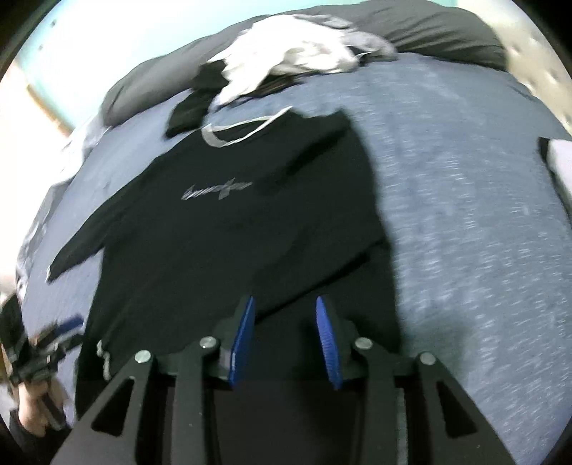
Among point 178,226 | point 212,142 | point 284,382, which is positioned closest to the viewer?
point 284,382

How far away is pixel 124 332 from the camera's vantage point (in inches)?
8.62

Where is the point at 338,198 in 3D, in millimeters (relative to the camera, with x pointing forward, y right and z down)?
(211, 53, -47)

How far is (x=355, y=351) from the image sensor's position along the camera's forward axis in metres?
0.073

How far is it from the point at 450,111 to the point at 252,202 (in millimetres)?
382

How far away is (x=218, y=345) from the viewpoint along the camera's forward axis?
0.251 feet

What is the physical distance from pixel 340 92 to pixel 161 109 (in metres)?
0.616

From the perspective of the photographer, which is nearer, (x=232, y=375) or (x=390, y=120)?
(x=232, y=375)

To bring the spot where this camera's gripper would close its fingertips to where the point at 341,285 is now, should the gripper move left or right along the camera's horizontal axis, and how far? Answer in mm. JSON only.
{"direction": "right", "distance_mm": 47}

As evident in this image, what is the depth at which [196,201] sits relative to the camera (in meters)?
0.278

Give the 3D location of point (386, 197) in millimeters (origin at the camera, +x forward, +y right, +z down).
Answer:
(212, 108, -50)

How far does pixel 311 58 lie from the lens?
36.7 centimetres

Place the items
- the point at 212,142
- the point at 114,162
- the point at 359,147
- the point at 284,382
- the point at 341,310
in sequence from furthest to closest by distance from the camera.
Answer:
1. the point at 114,162
2. the point at 212,142
3. the point at 359,147
4. the point at 341,310
5. the point at 284,382

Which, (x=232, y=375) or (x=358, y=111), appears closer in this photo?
(x=232, y=375)

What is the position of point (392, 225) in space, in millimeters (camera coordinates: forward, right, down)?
(198, 106, -20)

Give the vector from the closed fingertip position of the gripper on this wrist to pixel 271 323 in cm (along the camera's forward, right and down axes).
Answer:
(5.3, -1.3, 3.1)

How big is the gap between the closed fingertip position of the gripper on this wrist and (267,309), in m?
0.061

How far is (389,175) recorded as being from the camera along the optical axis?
8.83 inches

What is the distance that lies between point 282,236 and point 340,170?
0.318 feet

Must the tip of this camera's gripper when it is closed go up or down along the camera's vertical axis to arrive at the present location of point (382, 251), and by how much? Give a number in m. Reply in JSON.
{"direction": "up", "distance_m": 0.031}

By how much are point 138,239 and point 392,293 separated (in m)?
0.342

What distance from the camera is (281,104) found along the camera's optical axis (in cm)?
36.3

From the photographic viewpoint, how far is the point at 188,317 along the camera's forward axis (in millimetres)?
206

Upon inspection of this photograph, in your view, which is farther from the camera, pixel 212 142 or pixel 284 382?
pixel 212 142

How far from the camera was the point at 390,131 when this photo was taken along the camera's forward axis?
256 mm

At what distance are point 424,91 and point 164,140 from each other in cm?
59.5

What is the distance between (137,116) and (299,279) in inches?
38.64
